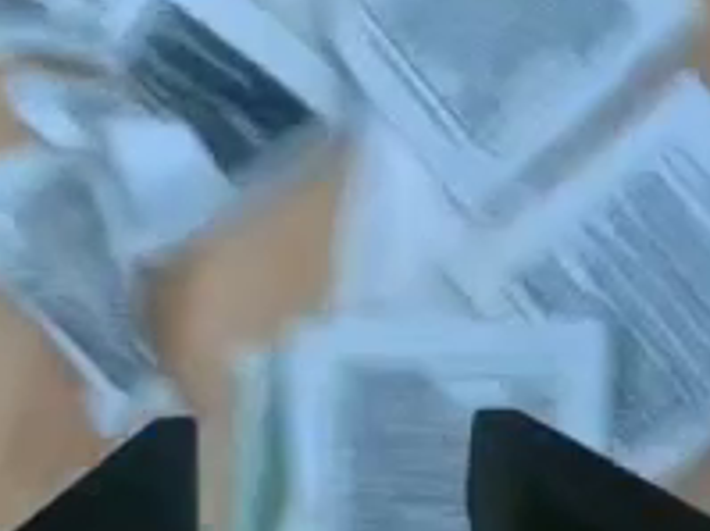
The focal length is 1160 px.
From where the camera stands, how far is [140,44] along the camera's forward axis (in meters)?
0.21

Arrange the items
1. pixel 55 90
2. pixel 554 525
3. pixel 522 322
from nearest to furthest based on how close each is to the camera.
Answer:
pixel 554 525 < pixel 522 322 < pixel 55 90

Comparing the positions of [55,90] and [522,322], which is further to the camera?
[55,90]

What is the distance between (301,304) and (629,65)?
0.07m

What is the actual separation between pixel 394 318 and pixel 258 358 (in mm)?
25

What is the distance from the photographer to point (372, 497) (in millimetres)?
190

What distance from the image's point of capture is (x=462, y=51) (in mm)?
202

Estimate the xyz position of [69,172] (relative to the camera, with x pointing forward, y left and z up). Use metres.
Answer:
(0.214, 0.054, 0.017)

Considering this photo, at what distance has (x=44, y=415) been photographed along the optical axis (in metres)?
0.20

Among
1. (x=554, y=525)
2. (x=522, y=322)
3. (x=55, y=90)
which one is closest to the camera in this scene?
(x=554, y=525)

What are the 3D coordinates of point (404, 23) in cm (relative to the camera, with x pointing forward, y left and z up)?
(20.7, -0.8, 4.3)

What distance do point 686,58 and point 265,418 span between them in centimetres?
9.4

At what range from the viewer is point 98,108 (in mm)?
213

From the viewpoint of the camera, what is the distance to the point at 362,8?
0.690 feet

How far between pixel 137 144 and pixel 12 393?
0.168ft

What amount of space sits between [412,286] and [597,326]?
0.098 ft

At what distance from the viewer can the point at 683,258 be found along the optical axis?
18.7 cm

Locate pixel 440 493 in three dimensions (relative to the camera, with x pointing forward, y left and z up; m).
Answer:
(0.189, -0.013, -0.037)

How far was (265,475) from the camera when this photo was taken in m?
0.19

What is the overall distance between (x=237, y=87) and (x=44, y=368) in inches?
2.44

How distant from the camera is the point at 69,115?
214 millimetres

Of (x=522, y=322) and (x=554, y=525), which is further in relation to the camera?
(x=522, y=322)
